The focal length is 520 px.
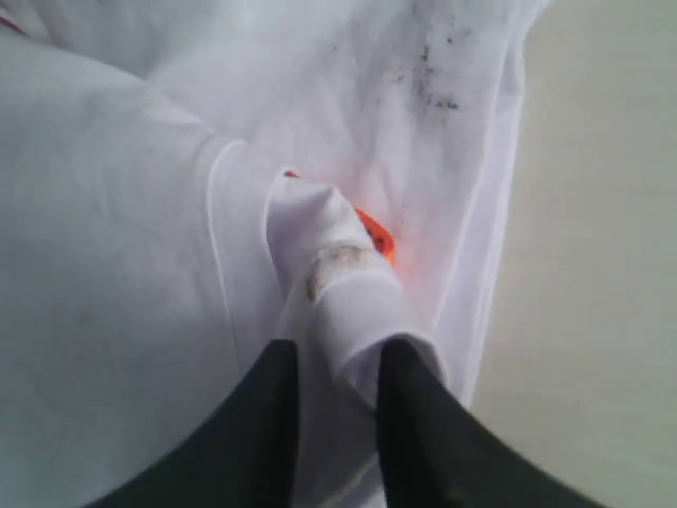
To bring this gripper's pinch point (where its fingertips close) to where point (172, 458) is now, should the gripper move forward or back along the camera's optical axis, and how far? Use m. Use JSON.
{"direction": "back", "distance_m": 0.048}

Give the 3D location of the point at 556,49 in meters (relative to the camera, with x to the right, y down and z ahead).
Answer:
(0.054, -0.045, 0.130)

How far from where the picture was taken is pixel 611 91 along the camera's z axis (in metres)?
0.125

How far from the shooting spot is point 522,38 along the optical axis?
0.436ft

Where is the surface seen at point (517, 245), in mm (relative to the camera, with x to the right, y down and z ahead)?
(47, 3, 136)

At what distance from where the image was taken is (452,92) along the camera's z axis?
139 mm

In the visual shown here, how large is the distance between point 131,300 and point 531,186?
0.382 ft

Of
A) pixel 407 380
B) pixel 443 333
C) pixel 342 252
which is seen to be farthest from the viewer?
pixel 443 333

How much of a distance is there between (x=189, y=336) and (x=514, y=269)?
92 millimetres

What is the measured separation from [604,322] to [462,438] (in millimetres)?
69

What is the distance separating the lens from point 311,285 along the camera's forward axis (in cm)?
11.6

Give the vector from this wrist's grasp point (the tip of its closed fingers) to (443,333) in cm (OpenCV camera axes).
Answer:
(2.9, -0.5, 1.9)

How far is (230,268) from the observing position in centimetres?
14.4

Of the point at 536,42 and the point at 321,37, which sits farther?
the point at 321,37

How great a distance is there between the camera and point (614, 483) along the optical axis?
129mm

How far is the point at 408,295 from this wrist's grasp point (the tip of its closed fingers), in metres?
0.032

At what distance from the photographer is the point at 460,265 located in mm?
139

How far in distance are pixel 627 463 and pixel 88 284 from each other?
15.5 cm

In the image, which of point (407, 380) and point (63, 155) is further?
point (63, 155)

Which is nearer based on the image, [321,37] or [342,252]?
[342,252]

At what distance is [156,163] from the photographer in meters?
0.148

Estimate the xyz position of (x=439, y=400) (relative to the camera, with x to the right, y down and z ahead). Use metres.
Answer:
(0.018, 0.028, 0.089)

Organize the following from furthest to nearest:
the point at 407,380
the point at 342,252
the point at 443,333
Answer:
the point at 443,333, the point at 342,252, the point at 407,380

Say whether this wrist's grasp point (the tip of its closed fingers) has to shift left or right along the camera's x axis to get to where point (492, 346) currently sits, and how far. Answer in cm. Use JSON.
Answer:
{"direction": "right", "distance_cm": 4.2}

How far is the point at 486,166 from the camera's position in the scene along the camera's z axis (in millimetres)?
138

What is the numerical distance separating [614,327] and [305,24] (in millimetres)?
118

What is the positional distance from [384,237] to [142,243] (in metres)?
0.070
